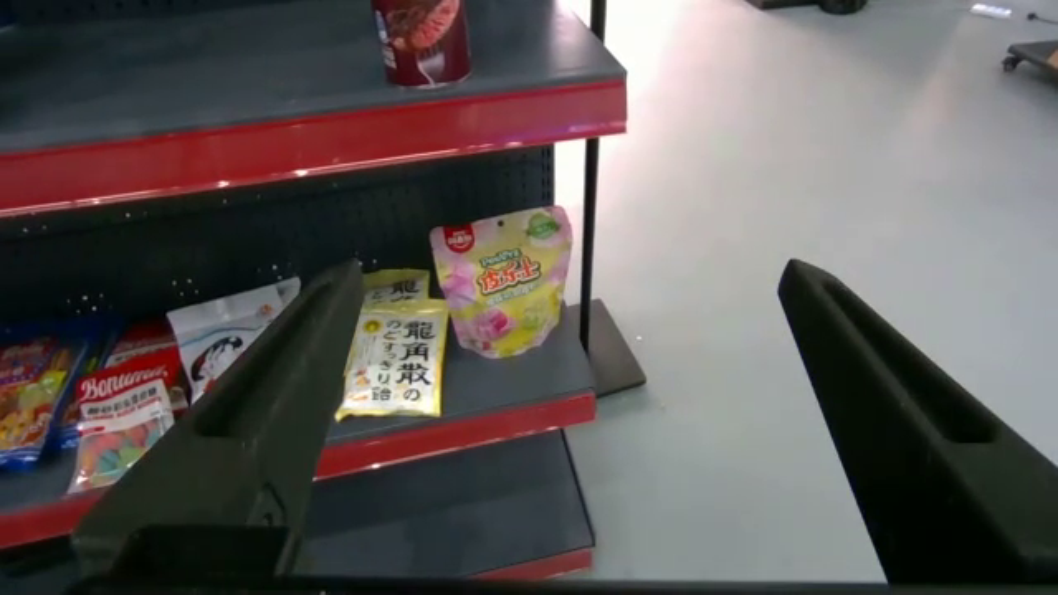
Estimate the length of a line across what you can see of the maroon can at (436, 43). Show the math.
Physical span ≈ 6.0 cm
Edge pixels: (382, 43), (468, 43)
Apparent span = 468 - 382 = 86 px
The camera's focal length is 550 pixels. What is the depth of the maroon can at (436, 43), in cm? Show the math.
Depth = focal length × physical span / apparent span = 550 × 6.0 / 86 = 38.4 cm
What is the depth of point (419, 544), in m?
0.975
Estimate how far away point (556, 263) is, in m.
0.693
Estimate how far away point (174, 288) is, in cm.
81.3
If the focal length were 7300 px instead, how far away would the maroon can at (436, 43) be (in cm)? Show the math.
Depth = focal length × physical span / apparent span = 7300 × 6.0 / 86 = 509.3 cm
